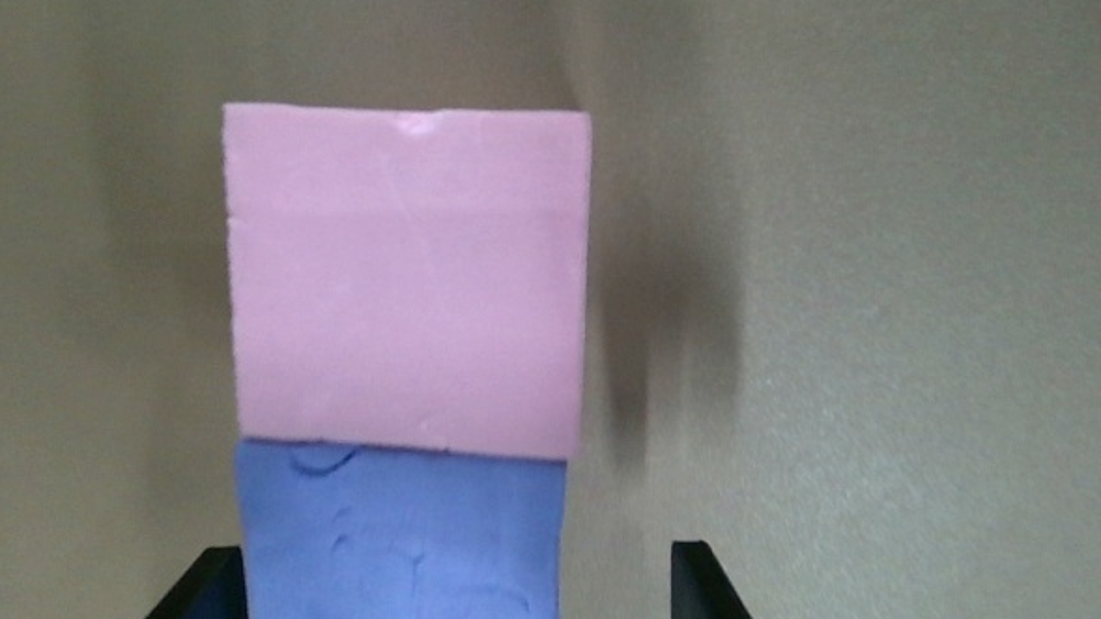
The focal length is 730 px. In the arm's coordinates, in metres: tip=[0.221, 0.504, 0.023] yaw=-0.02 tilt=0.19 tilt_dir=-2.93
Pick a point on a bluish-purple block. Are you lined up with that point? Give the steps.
Bluish-purple block: at (400, 567)
Spot straight below the gripper: (459, 552)
Gap right in the picture ~ -0.003 m
Gap up in the picture ~ 0.013 m, ignoring height (the point only appears below the landing spot because of the viewpoint)
Picture right, in the arm's axes = (cos(yaw), sin(yaw)) = (cos(-0.02), sin(-0.02)) = (1.000, -0.020)
Picture up, in the arm's axes = (-sin(yaw), cos(yaw)) = (0.020, 1.000)
Move = gap right * picture right + gap up * picture up = -0.003 * (1.000, -0.020) + 0.013 * (0.020, 1.000) = (-0.003, 0.013) m
Goal = tip + move = (0.221, 0.504) + (-0.003, 0.013) = (0.218, 0.517) m
Distance to move = sqrt((-0.003)**2 + 0.013**2) = 0.013 m
Lined up (within 0.02 m)? 0.013 < 0.02, so yes
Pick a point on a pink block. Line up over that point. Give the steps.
Pink block: at (410, 244)
Spot straight below the gripper: (459, 552)
Gap right in the picture ~ 0.001 m
Gap up in the picture ~ 0.073 m
Picture right, in the arm's axes = (cos(yaw), sin(yaw)) = (cos(-0.02), sin(-0.02)) = (1.000, -0.020)
Picture up, in the arm's axes = (-sin(yaw), cos(yaw)) = (0.020, 1.000)
Move = gap right * picture right + gap up * picture up = 0.001 * (1.000, -0.020) + 0.073 * (0.020, 1.000) = (0.002, 0.073) m
Goal = tip + move = (0.221, 0.504) + (0.002, 0.073) = (0.223, 0.577) m
Distance to move = sqrt(0.002**2 + 0.073**2) = 0.073 m
Lined up before moving (within 0.02 m)? 0.073 >= 0.02, so no
